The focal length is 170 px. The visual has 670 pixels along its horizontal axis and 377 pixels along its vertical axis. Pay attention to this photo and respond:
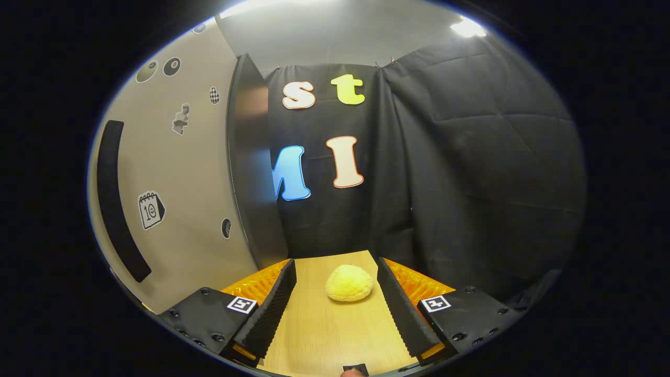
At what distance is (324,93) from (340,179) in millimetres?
597

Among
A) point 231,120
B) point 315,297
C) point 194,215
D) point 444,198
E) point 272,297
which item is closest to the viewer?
point 272,297

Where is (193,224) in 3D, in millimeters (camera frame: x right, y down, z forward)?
(-224, 58, 189)

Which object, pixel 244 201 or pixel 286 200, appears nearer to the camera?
pixel 244 201

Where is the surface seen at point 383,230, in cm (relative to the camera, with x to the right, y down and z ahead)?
(27.2, 24.9, 91.5)

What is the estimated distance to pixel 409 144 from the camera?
76.7 centimetres

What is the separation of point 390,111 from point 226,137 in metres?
0.879

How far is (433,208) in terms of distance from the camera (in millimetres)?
700

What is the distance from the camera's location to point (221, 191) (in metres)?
0.281

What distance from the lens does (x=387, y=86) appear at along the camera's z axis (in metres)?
0.839

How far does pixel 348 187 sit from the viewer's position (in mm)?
889

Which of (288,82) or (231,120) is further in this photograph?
(288,82)

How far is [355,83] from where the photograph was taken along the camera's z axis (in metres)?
0.865

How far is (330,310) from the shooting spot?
396 millimetres

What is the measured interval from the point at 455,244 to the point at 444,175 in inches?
14.65

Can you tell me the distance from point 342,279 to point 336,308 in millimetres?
120

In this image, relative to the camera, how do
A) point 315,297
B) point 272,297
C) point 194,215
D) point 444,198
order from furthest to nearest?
point 444,198 → point 315,297 → point 194,215 → point 272,297

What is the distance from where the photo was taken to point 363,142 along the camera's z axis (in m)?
0.885

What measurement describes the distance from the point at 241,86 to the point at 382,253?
3.637ft

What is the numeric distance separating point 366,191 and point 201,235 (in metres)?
0.805

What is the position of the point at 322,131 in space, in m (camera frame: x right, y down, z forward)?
(-0.071, -0.370, 0.845)

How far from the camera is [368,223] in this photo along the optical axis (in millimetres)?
928
